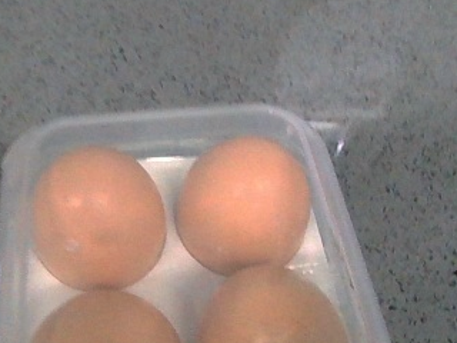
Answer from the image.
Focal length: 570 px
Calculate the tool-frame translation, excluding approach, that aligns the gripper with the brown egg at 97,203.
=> It's 3.0 cm to the left and 2.3 cm down.
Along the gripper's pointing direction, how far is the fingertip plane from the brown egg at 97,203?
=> Roughly 4.9 cm ahead of the tips.
